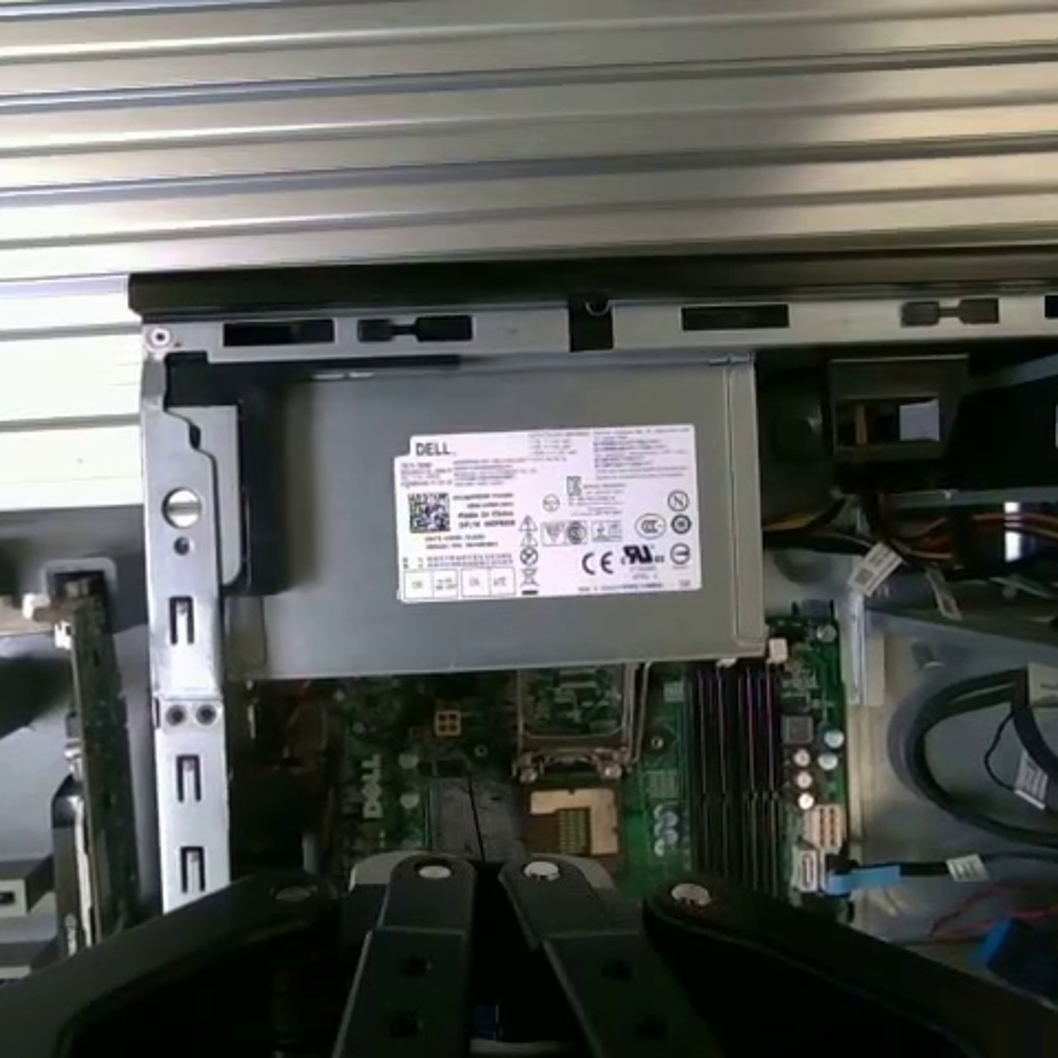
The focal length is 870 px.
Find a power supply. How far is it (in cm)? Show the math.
Position in the image: (505, 519)
Opposite edges: (280, 523), (753, 506)
Apparent span = sqrt((753 - 280)**2 + (523 - 506)**2) = 473 px
Real span ~ 12.1 cm
Depth = focal length * real span / apparent span = 870 * 12.1 / 473 = 22.3 cm
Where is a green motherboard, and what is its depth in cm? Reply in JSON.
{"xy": [452, 774], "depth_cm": 36.3}
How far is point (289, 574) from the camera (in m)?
0.221
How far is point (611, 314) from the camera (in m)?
0.212
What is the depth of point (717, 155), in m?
0.374
